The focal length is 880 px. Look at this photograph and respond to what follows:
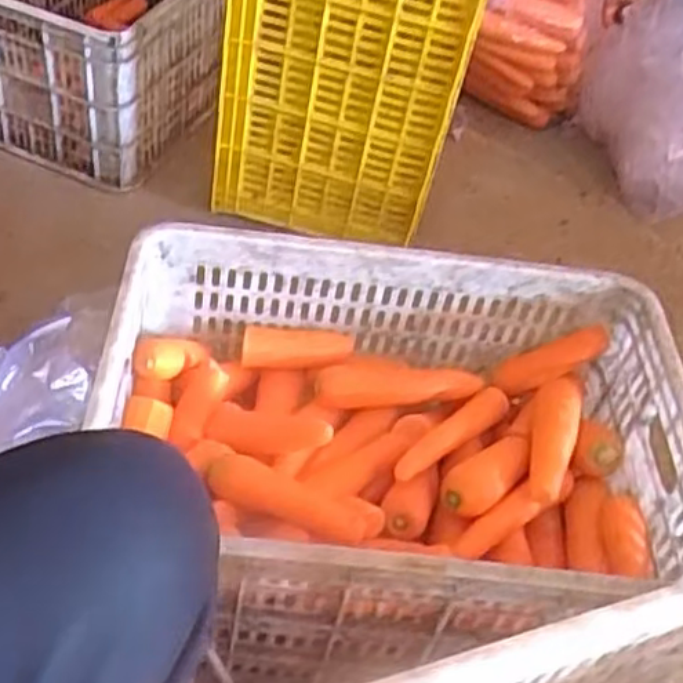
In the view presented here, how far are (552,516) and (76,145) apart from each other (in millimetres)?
838

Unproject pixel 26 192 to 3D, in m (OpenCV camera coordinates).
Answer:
(-0.489, -0.231, 1.326)

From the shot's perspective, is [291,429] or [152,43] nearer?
[291,429]

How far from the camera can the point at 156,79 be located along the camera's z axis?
1.25m

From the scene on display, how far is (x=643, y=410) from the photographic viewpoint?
2.921ft

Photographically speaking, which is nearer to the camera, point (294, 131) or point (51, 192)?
point (294, 131)

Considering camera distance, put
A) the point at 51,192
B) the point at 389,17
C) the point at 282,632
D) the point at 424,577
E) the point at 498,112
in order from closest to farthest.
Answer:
1. the point at 424,577
2. the point at 282,632
3. the point at 389,17
4. the point at 51,192
5. the point at 498,112

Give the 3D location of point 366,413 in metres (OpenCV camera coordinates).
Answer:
(0.024, 0.074, 0.923)

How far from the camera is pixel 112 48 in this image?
112.9 cm

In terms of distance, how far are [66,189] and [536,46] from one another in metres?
0.77

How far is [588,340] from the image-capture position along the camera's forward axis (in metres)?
0.97

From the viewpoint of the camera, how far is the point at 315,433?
810 millimetres

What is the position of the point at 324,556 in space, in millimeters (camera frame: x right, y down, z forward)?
(-13, 157, 655)

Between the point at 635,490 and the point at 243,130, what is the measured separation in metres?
0.66

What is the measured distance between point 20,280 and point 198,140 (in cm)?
37.1

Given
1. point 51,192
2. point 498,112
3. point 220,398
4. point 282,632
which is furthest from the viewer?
point 498,112

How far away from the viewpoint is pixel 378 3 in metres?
1.00

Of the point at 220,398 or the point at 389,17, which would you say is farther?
the point at 389,17

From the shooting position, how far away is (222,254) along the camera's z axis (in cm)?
88.3

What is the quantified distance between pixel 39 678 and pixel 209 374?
0.49 m

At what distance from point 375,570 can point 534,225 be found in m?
0.89

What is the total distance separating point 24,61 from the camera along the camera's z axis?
119.0cm

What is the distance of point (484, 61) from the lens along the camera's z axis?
1442 millimetres
